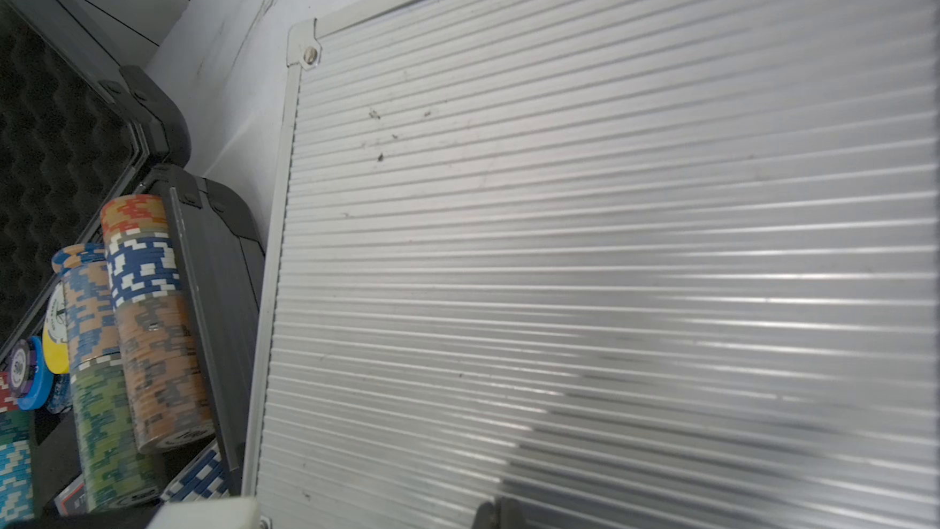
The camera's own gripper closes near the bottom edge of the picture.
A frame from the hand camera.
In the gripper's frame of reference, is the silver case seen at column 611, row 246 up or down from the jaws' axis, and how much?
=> 6.1 centimeters up
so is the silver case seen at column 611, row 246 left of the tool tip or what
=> No
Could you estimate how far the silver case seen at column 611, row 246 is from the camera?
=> 9.4 centimeters
